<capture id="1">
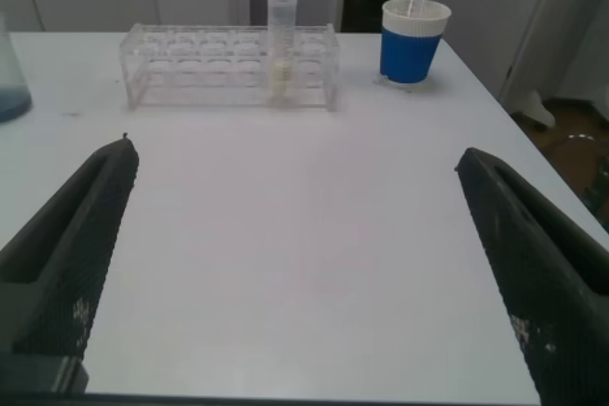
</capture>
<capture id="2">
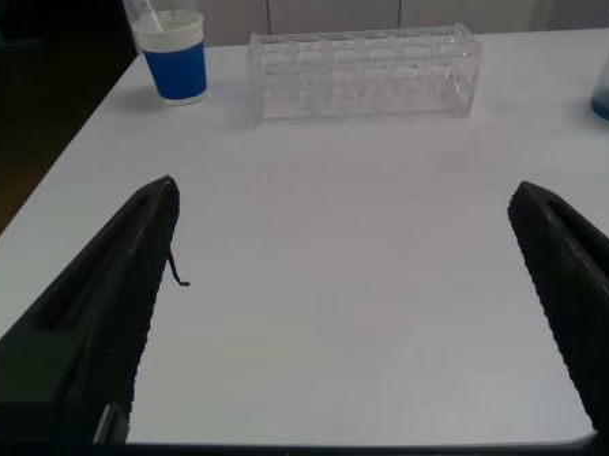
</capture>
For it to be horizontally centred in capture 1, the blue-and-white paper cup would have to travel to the left.
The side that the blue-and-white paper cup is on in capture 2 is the left.
